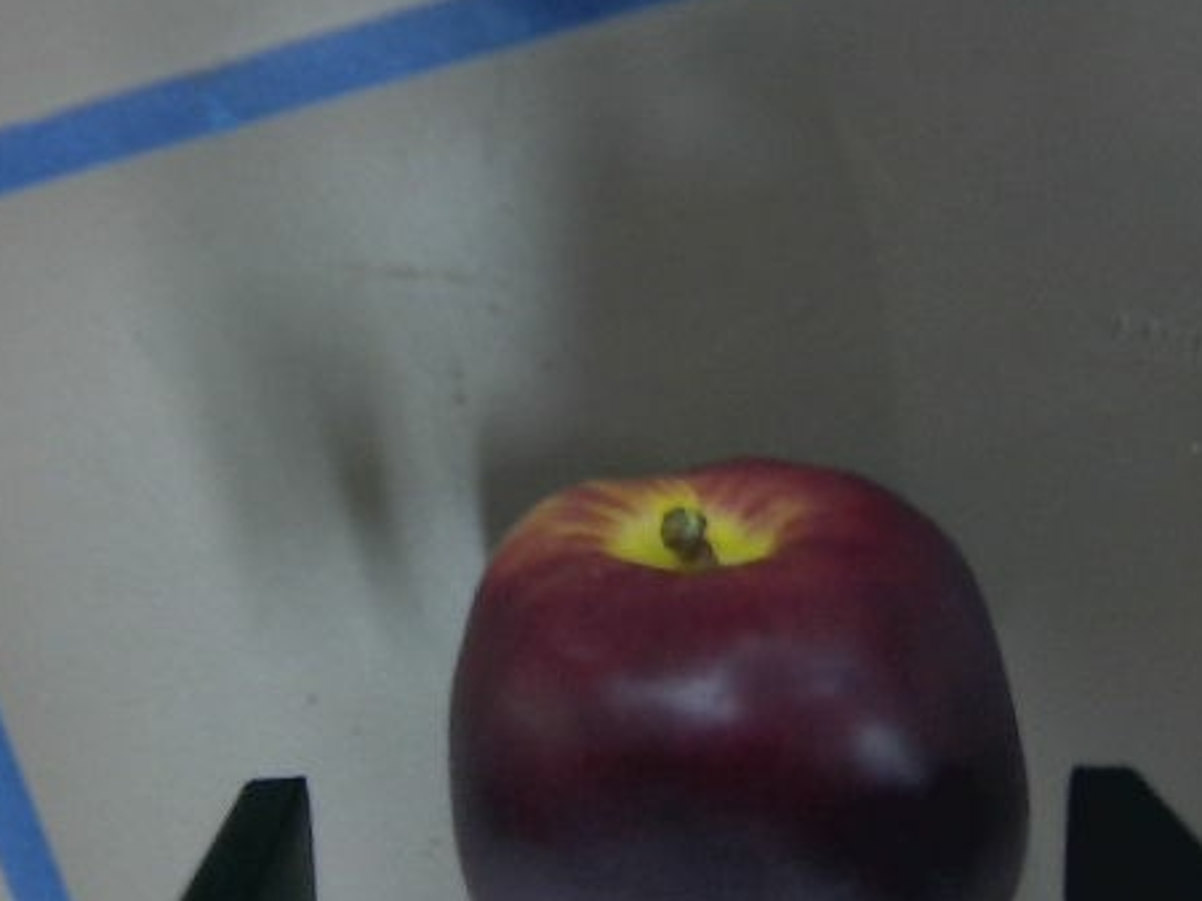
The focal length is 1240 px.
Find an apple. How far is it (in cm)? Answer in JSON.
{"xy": [734, 753], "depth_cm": 14.5}
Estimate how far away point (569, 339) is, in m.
0.171
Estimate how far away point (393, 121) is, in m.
0.167
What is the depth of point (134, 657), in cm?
18.1
